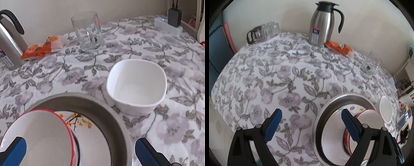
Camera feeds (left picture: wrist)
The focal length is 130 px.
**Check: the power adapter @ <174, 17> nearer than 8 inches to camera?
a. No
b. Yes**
a

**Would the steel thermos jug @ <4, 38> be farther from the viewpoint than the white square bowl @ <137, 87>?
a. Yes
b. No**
a

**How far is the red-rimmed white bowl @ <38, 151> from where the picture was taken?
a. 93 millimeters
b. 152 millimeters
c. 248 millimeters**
b

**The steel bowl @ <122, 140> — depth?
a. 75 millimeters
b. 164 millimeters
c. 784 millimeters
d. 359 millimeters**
b

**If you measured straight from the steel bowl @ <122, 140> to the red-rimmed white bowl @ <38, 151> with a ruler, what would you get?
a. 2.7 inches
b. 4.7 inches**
b

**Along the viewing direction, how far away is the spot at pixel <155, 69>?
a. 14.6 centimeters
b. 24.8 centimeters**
b

